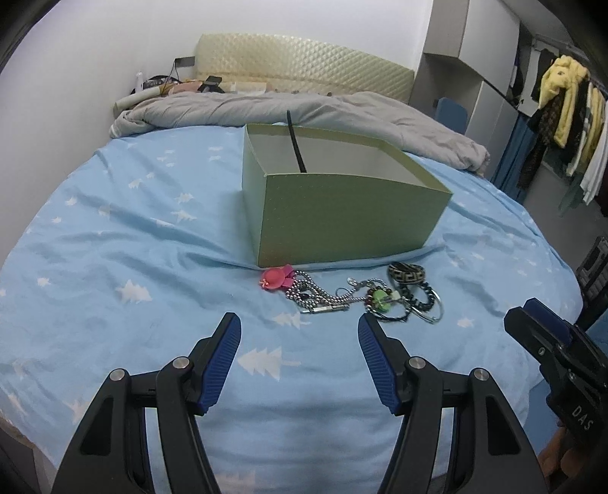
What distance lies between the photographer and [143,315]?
0.176 metres

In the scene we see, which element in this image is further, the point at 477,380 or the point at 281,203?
the point at 281,203

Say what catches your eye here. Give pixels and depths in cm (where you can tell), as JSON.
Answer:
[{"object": "open green box", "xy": [342, 217], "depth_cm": 23.0}, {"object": "rack", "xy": [562, 114]}, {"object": "padded headboard", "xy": [304, 65], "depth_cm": 132.6}, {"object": "black strip", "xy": [294, 143], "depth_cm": 30.8}, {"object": "silver ball chain", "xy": [307, 295]}, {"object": "black coil bracelet", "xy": [425, 300]}]

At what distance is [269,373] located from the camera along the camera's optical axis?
0.167m

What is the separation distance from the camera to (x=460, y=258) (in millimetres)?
324

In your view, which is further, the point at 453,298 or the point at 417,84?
the point at 417,84

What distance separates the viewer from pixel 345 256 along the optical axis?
271mm

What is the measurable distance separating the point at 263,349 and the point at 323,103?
2.575ft

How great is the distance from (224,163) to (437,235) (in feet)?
1.365

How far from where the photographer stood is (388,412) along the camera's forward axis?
0.150 meters

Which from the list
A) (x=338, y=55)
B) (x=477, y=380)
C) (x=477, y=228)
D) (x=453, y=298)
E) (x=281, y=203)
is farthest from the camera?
(x=338, y=55)

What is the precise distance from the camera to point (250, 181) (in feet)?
0.839

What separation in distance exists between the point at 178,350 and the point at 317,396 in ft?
0.387

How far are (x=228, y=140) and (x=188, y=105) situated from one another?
297 millimetres

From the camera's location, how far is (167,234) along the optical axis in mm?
257

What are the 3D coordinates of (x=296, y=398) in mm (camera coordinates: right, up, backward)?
(-2, -109, -154)

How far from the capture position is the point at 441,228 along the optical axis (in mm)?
389

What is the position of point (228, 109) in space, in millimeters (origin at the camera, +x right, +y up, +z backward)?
(-221, 452, -604)
